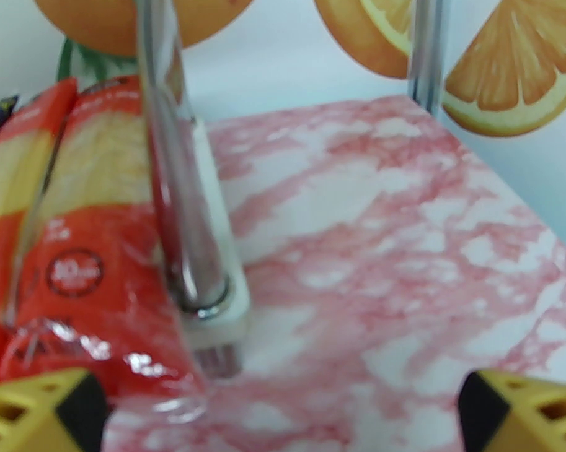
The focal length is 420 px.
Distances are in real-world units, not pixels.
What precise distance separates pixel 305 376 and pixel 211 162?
0.141 metres

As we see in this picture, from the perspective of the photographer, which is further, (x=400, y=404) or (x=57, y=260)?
(x=400, y=404)

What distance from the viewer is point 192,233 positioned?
14.4 cm

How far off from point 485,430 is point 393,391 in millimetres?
132

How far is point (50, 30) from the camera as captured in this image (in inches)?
13.33

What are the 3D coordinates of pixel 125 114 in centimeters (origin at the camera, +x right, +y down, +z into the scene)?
(-9.6, -6.7, 23.4)

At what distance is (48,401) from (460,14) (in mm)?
493

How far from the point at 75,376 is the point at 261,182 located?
0.895ft

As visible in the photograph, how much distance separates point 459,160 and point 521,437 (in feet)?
1.112

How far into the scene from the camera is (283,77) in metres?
0.447

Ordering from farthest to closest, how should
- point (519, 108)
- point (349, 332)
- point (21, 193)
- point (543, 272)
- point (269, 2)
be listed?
point (269, 2), point (519, 108), point (543, 272), point (349, 332), point (21, 193)

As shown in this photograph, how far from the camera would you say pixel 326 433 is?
188 mm

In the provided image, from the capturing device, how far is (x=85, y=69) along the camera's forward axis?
0.378 metres

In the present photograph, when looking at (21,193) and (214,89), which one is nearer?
(21,193)

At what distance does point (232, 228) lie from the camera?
30.6 cm

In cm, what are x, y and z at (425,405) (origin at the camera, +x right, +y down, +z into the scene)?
(7.5, 9.6, 19.5)

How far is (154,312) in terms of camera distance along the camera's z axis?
127 millimetres

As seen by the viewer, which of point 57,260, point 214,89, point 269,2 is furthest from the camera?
point 214,89

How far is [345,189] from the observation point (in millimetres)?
336

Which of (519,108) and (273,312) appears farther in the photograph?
(519,108)

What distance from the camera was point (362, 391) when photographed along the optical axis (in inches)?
8.08

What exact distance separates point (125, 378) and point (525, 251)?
0.280m

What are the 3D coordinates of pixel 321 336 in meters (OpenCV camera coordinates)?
(0.022, 0.064, 0.234)
